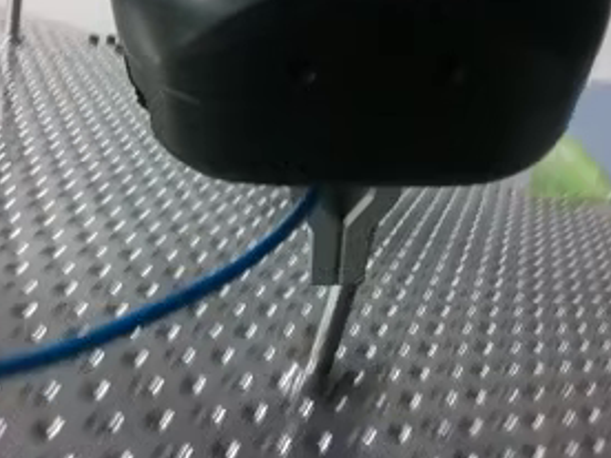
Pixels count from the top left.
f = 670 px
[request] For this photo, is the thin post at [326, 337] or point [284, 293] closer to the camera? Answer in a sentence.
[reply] Measured from the camera, the closer of the thin post at [326, 337] and point [284, 293] is the thin post at [326, 337].
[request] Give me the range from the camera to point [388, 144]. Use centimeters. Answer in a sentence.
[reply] The distance from the camera to point [388, 144] is 9.0 centimeters.
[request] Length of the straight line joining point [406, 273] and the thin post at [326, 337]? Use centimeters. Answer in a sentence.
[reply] The segment joining point [406, 273] and the thin post at [326, 337] has a length of 12.2 centimeters.
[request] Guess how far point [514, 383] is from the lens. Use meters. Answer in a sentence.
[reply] Point [514, 383] appears at a camera distance of 0.250 meters.
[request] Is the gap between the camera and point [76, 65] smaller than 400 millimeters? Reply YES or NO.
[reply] NO
